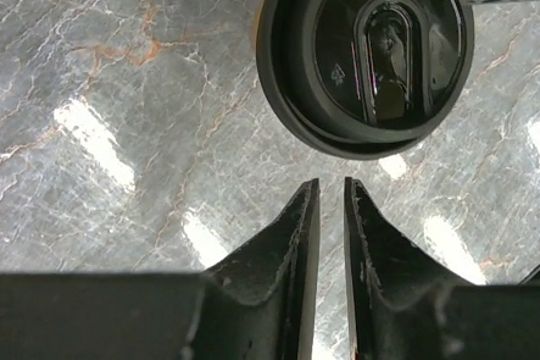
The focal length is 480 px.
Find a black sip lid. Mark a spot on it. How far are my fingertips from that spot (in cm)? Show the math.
Where the fingertips would meet: at (330, 190), depth ≈ 14.9 cm
Black sip lid: at (366, 34), depth ≈ 16.5 cm
Ahead = object depth - fingertip depth = 16.5 - 14.9 = 1.6 cm
Right of the fingertips ≈ 1.2 cm
Down from the fingertips ≈ -5.2 cm
Total distance = √(ahead² + right² + down²) = √(1.6² + 1.2² + (-5.2)²) = 5.6 cm
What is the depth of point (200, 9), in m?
0.244
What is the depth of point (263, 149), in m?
0.273
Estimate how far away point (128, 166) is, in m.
0.250
